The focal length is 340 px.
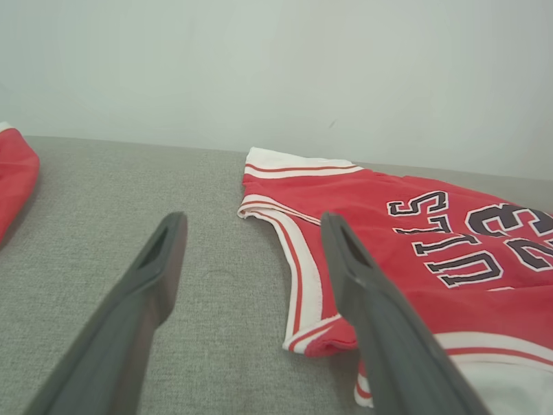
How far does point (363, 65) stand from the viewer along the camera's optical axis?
58.9 centimetres

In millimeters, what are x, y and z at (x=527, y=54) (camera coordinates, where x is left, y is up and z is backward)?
(-457, 279, -631)

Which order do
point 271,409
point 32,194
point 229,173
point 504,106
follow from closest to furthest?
point 271,409 → point 32,194 → point 229,173 → point 504,106

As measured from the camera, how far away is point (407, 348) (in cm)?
6.8

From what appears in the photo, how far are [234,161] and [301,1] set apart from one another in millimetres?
308

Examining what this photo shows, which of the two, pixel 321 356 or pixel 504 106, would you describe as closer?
pixel 321 356

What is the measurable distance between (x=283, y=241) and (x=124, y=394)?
0.199 metres

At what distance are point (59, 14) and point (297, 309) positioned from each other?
1.821ft

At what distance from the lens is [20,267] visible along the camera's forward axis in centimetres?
21.3

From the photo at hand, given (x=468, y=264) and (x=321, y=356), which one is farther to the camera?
(x=468, y=264)

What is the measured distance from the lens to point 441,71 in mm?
621

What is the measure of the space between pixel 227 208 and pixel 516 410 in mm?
233

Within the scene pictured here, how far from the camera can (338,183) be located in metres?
0.367

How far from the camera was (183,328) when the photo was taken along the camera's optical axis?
0.202m

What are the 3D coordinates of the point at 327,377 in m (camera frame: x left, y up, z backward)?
(-0.028, -0.096, -0.198)

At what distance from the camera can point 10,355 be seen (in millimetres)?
169

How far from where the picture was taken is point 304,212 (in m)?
0.303

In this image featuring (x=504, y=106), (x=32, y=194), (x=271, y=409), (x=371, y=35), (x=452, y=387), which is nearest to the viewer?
(x=452, y=387)

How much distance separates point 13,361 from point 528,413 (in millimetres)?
273

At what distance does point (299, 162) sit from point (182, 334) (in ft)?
0.764

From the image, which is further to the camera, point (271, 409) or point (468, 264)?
point (468, 264)

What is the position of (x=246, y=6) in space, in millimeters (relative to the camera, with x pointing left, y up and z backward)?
(46, 316, -506)

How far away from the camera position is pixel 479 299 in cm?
22.9
